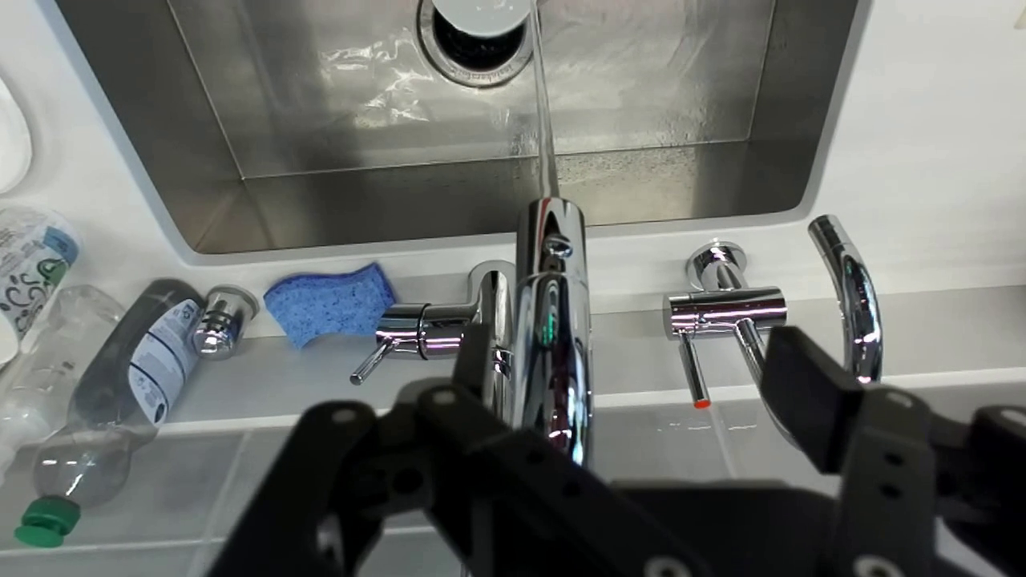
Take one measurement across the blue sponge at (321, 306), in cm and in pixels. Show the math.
Physical size ≈ 11.2 cm
Edge pixels: (272, 316), (393, 294)
Apparent size = sqrt((393 - 272)^2 + (316 - 294)^2) = 123 px
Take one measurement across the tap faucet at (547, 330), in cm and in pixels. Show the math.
Physical size ≈ 2.6 cm
Edge pixels: (514, 330), (589, 330)
Apparent size = 589 - 514 = 75 px
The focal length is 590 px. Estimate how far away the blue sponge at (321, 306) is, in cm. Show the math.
Depth = focal length * physical size / apparent size = 590 * 11.2 / 123 = 53.7 cm
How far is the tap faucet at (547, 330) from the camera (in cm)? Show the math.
Depth = focal length * physical size / apparent size = 590 * 2.6 / 75 = 20.5 cm
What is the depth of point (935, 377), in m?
0.507
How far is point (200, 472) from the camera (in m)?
0.491
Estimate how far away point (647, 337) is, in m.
0.556
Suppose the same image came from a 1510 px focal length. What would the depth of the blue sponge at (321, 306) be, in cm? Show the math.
Depth = focal length * physical size / apparent size = 1510 * 11.2 / 123 = 137.5 cm
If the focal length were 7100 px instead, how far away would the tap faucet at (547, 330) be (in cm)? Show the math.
Depth = focal length * physical size / apparent size = 7100 * 2.6 / 75 = 246.1 cm
